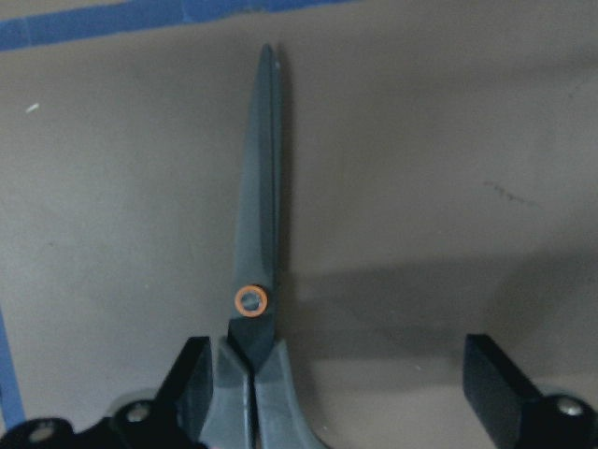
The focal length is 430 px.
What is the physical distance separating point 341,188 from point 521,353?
80 mm

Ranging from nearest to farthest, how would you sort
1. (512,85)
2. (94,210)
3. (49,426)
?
1. (49,426)
2. (512,85)
3. (94,210)

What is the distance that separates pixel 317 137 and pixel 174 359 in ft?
0.306

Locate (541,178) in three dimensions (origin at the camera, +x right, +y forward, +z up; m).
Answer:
(0.074, 0.134, 0.014)

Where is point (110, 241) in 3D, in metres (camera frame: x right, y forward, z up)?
(-0.068, 0.152, -0.006)

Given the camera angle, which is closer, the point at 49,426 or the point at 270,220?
the point at 49,426

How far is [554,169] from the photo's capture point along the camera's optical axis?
0.133 metres

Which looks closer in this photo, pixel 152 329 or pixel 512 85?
pixel 512 85

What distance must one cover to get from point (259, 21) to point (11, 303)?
0.135 metres

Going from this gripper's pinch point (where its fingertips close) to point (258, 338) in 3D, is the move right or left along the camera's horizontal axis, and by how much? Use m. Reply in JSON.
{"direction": "left", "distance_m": 0.027}

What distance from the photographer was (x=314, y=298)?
14.6 cm

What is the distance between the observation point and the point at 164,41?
14.2 centimetres

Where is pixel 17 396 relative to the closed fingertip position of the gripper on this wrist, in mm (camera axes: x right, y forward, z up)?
(-121, 3, -7)

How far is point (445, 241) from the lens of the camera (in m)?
0.139

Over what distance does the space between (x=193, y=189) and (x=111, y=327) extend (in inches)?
2.34

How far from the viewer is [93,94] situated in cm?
14.7

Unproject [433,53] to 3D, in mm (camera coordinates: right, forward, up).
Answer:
(40, 133, 52)

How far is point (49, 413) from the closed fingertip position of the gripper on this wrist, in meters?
0.109

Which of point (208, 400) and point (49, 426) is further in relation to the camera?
point (208, 400)

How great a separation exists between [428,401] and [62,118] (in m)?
0.158

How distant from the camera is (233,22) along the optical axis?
0.139 metres

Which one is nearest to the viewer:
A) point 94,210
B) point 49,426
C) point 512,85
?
point 49,426

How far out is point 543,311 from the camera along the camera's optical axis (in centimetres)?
13.8

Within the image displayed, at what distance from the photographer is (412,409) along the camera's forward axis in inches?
5.76

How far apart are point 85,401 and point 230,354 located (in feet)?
0.208

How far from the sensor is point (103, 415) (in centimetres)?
16.0
